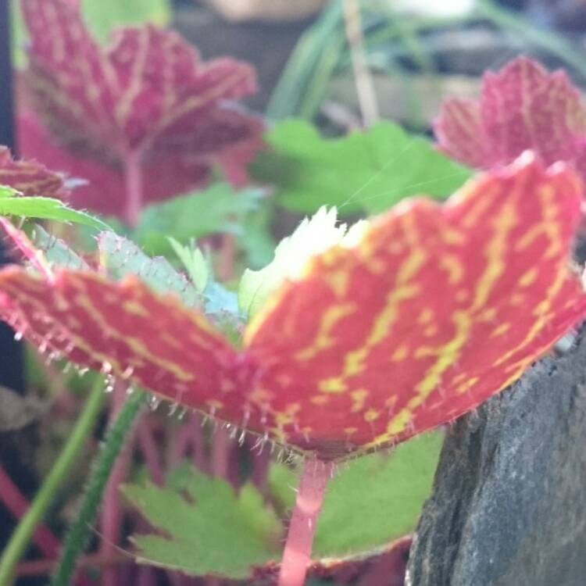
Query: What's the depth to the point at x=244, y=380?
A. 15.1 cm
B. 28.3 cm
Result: A
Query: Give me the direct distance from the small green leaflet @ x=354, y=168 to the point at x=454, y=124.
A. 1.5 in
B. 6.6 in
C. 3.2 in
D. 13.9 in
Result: A
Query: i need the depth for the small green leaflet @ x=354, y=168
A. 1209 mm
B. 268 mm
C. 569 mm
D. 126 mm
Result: B
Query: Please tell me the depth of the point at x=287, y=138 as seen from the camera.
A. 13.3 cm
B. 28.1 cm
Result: B
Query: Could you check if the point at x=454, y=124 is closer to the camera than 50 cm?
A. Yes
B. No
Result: A
